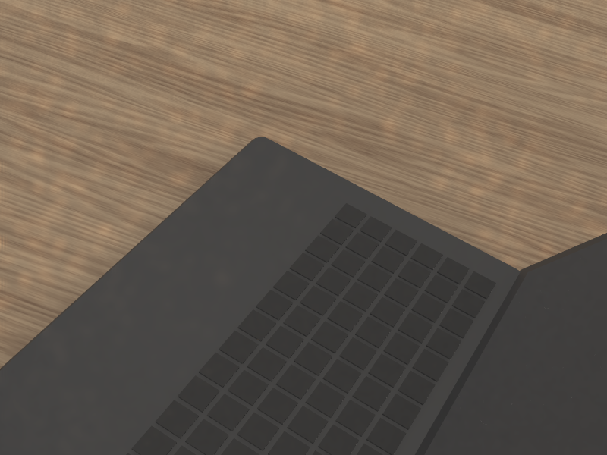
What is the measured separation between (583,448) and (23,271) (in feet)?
1.078

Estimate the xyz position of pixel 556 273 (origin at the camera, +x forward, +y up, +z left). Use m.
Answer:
(0.514, -0.027, -0.151)

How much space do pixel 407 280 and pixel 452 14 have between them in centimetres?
34.8

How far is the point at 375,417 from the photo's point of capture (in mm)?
466

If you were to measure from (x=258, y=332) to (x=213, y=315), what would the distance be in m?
0.028

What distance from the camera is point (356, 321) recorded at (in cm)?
50.8

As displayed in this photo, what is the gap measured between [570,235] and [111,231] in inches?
12.47

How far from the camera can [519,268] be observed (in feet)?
1.896

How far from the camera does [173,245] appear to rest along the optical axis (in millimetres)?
527

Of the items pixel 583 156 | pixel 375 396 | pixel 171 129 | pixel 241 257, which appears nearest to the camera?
pixel 375 396

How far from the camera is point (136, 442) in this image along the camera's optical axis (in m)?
0.432

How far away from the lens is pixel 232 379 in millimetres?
468

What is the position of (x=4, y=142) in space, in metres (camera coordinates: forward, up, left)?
(0.583, 0.058, 0.202)

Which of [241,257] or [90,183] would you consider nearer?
[241,257]

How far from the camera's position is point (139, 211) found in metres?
0.559

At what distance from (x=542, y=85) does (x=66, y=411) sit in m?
0.488

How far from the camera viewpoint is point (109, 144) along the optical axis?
59.8 centimetres

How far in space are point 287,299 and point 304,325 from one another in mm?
21

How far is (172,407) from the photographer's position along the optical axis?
449 millimetres

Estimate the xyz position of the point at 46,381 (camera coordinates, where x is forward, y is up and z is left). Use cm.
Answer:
(44.9, -8.0, 13.4)

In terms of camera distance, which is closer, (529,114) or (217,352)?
(217,352)

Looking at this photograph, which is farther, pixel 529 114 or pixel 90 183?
pixel 529 114

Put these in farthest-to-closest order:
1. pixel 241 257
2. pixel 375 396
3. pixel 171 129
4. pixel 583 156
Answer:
pixel 583 156, pixel 171 129, pixel 241 257, pixel 375 396
